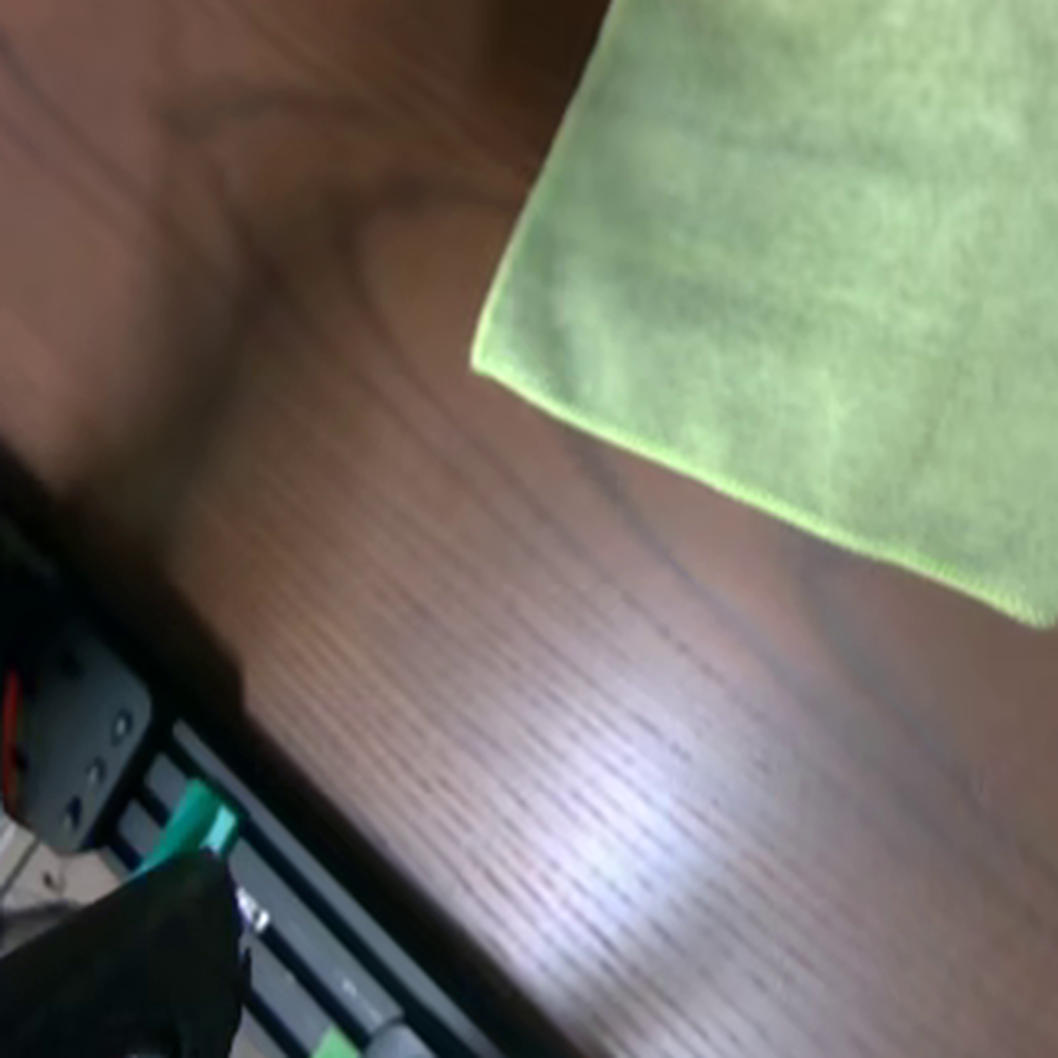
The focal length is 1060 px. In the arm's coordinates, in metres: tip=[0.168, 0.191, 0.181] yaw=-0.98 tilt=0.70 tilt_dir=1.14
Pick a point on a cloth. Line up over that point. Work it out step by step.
Cloth: pixel (964, 207)
Going straight down, the gripper lands at: (963, 786)
Gap right in the picture ≈ 0.008 m
Gap up in the picture ≈ 0.150 m
Picture right, in the arm's axes = (cos(yaw), sin(yaw)) = (cos(-0.98), sin(-0.98)) = (0.557, -0.830)
Picture up, in the arm's axes = (-sin(yaw), cos(yaw)) = (0.830, 0.557)
Move = gap right × picture right + gap up × picture up = 0.008 × (0.557, -0.830) + 0.150 × (0.830, 0.557) = (0.129, 0.077) m
Target = tip + move = (0.168, 0.191) + (0.129, 0.077) = (0.297, 0.268) m
Distance to move = √(0.129² + 0.077²) = 0.150 m
Lined up already (within 0.02 m)? 0.150 ≥ 0.02, so no
